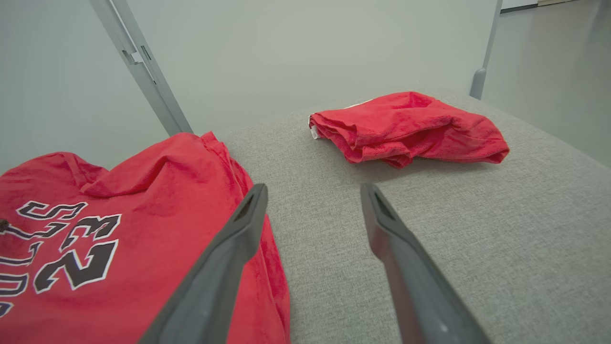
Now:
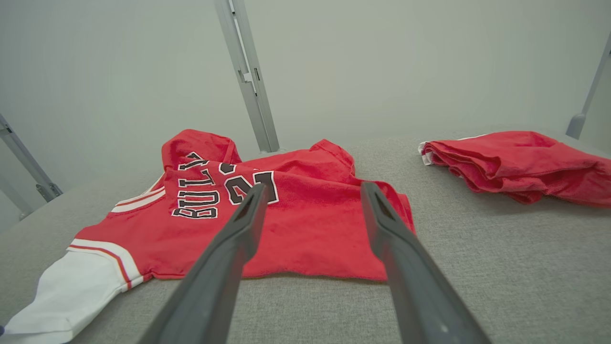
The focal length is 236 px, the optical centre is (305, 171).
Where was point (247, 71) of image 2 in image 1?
[134, 51]
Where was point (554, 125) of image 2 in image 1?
[458, 82]
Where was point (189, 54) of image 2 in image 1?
[56, 36]
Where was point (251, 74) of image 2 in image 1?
[139, 53]
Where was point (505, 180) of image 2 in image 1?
[364, 149]
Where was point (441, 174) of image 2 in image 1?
[326, 147]
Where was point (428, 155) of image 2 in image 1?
[314, 128]
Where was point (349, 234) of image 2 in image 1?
[211, 232]
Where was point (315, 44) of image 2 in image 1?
[208, 13]
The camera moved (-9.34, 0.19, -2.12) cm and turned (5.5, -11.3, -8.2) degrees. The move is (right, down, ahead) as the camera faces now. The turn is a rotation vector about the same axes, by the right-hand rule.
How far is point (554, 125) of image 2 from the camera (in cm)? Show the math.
In image 1: (458, 82)
Lens distortion: too large to triangulate
Depth by eye: about 69.8 cm
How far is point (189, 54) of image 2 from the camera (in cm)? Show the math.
In image 1: (56, 36)
Lens distortion: too large to triangulate
Depth by eye: about 68.3 cm
